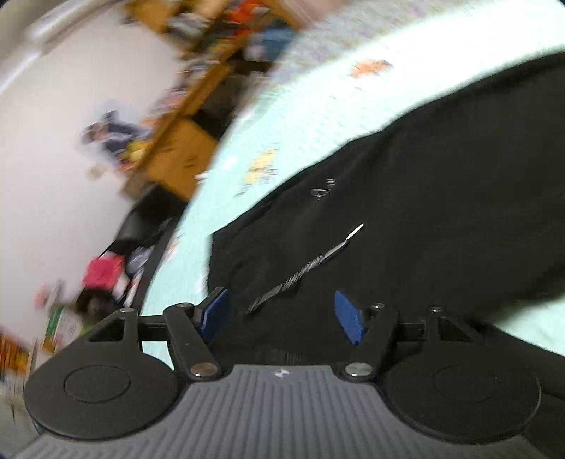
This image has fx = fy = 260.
Operator: What's the distance to the surface at (260, 196) from the camera position? Round it.
Robot: Estimated at 40 centimeters.
Operator: Let me check the distance from the surface at (458, 104) to the surface at (114, 60). Round it.
Robot: They're about 249 centimeters apart.
Operator: how far past the surface at (430, 343) is the surface at (386, 70), depth-wise
Round it.
Robot: 31 centimeters, approximately.
Operator: How far away does the surface at (91, 202) sit from the point where this was shot? Round it.
Robot: I'd say 142 centimeters.
Operator: I want the one farther from the camera, the surface at (458, 104) or the surface at (114, 60).
Robot: The surface at (114, 60) is deeper.
Operator: How far is it from the surface at (109, 123) over to the surface at (91, 202)? Round it.
Robot: Around 60 centimeters.
Operator: Please compute the straight-line distance between the surface at (430, 343) and the surface at (260, 196). Round it.
Robot: It comes to 36 centimeters.
Operator: Can you tell how far the surface at (109, 123) is from the camera? Round it.
Robot: Roughly 151 centimeters from the viewpoint.
